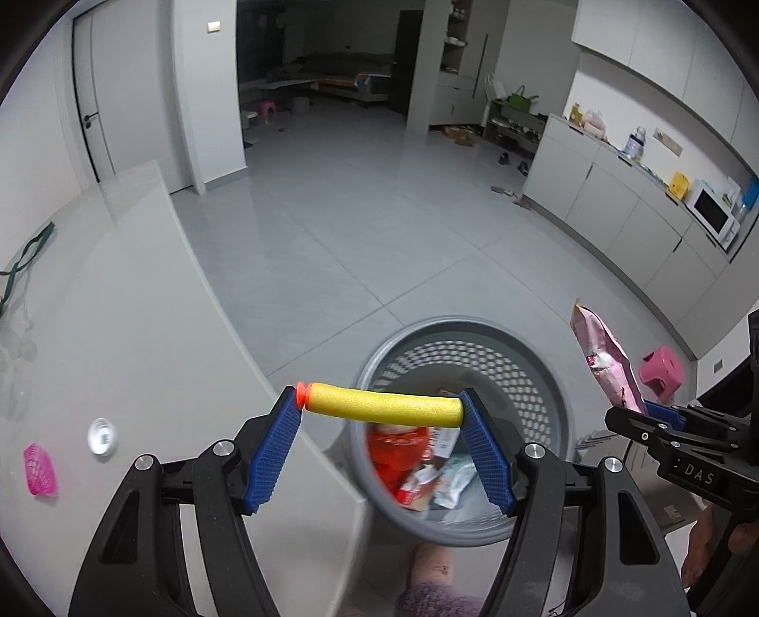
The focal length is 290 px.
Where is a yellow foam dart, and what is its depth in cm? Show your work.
Pixel: (383, 407)
Edge pixels: (377, 422), (380, 392)
Apparent size = √((380 − 377)² + (422 − 392)²) = 30 px
Real size ≈ 1.2 cm
Distance = focal length × real size / apparent size = 290 × 1.2 / 30 = 11.6 cm
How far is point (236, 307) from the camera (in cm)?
118.6
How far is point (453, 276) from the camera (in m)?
1.43
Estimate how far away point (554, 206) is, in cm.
186.3
